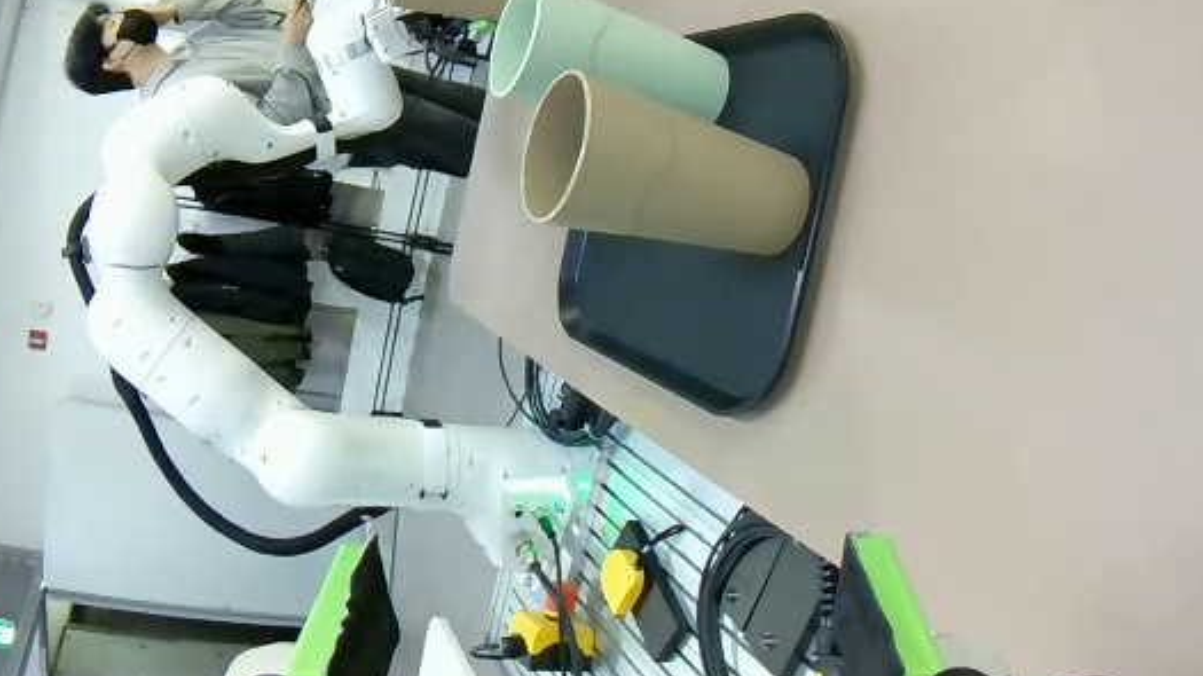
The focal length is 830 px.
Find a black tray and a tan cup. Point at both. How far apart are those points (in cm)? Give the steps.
Black tray: pixel (693, 317), depth ≈ 59.0 cm
Tan cup: pixel (622, 163), depth ≈ 42.3 cm
Offset in the image plane ≈ 9.5 cm
Depth offset = 59.0 - 42.3 = 16.7 cm
Distance = sqrt(offset in the image plane^2 + depth offset^2) = sqrt(9.5^2 + 16.7^2) = 19.2 cm
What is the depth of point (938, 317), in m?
0.393
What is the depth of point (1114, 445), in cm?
29.4
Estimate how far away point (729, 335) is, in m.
0.546
